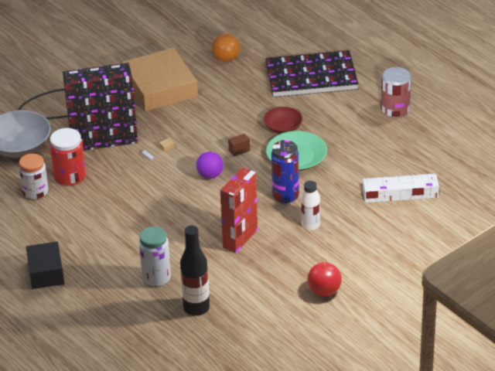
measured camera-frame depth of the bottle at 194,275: 3.88 meters
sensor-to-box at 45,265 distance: 4.03 meters
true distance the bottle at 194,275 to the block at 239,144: 0.58 meters
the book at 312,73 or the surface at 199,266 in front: the surface at 199,266
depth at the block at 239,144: 4.37 meters
